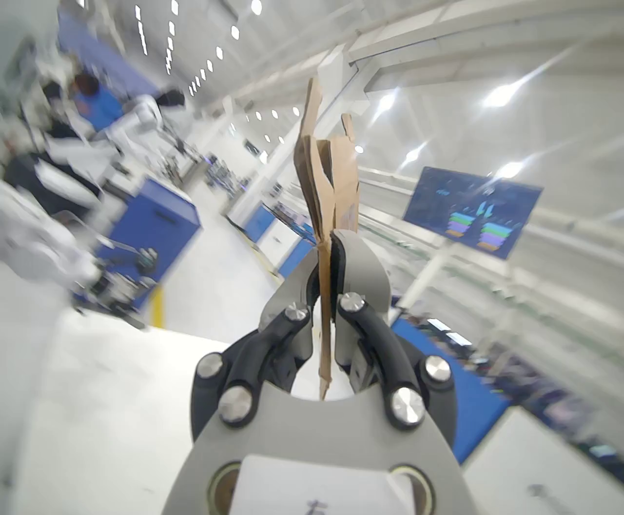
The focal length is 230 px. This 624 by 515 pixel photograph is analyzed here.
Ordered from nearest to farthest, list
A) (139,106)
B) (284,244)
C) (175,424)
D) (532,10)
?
(175,424)
(139,106)
(532,10)
(284,244)

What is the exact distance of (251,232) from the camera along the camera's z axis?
6.246 m

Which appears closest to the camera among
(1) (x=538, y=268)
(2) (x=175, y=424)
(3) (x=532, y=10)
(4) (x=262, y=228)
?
(2) (x=175, y=424)

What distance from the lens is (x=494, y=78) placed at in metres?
3.461

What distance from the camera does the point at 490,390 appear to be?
2.341 m

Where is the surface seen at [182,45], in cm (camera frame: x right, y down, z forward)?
(-364.4, -535.3, 587.6)

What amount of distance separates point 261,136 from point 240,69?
1.933m

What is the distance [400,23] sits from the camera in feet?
12.785

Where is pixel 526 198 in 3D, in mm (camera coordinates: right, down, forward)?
(2557, -569, 2792)

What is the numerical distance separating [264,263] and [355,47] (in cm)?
493.8

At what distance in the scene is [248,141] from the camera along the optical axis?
7053 millimetres

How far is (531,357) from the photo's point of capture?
3.784 metres

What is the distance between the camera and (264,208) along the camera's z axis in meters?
6.312

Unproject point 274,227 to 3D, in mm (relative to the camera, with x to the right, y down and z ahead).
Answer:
(-1051, -446, 5917)

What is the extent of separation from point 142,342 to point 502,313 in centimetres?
538.5

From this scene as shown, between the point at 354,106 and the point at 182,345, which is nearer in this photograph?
the point at 182,345

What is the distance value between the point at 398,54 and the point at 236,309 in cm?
558.4

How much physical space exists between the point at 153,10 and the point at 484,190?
8.049m

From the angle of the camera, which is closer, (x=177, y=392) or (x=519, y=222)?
(x=177, y=392)

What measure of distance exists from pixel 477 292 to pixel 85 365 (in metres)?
5.474

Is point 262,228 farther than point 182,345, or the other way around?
point 262,228

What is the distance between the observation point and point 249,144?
693.8 centimetres

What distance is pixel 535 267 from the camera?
401.4 cm
